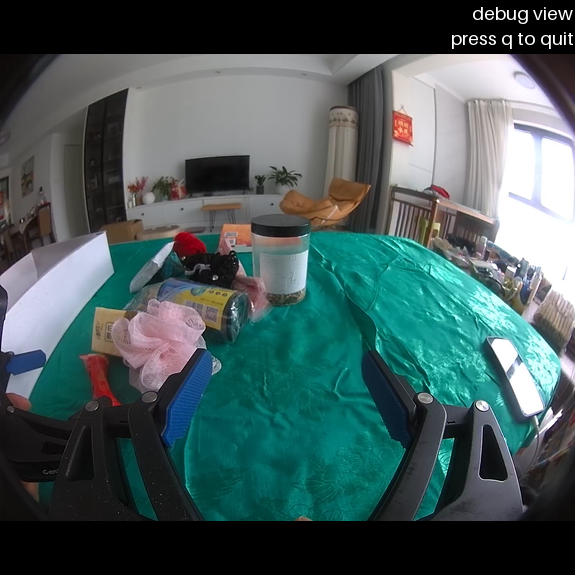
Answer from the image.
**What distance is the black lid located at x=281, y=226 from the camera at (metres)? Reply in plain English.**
Around 0.265 m.

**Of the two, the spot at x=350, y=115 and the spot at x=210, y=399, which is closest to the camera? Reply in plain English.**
the spot at x=210, y=399

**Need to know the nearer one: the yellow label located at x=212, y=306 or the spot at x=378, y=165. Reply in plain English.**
The yellow label located at x=212, y=306 is closer to the camera.

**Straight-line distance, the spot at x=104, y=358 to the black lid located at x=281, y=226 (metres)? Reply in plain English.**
Straight line: 0.267 m.

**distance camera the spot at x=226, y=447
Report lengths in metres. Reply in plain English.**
It's 0.139 m away.

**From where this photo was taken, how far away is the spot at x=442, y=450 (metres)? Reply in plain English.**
0.120 m, roughly.

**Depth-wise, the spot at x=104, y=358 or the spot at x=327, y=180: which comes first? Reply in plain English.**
Closer: the spot at x=104, y=358

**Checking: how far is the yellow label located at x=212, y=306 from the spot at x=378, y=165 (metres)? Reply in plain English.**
The distance is about 2.645 m.

